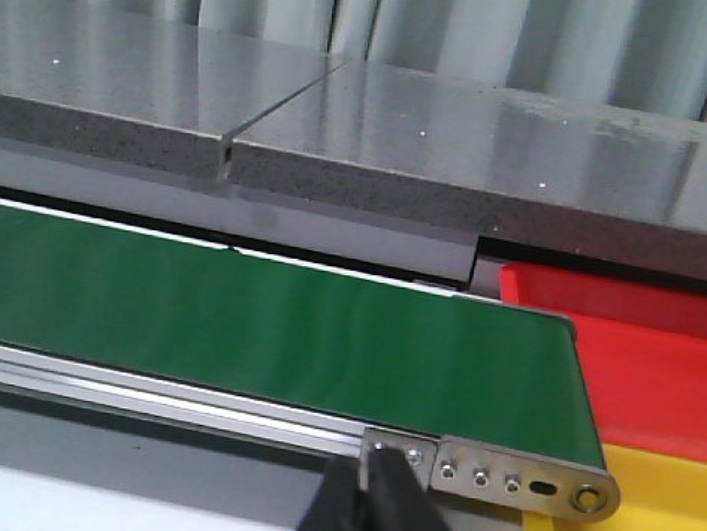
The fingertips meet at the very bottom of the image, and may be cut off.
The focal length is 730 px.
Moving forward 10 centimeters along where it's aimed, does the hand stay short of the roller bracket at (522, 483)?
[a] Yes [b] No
a
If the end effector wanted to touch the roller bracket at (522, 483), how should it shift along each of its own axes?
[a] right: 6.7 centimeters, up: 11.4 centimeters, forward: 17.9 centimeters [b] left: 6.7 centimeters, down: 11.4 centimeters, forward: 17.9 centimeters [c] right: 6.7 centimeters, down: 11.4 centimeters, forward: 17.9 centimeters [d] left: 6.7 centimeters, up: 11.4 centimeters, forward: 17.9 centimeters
c
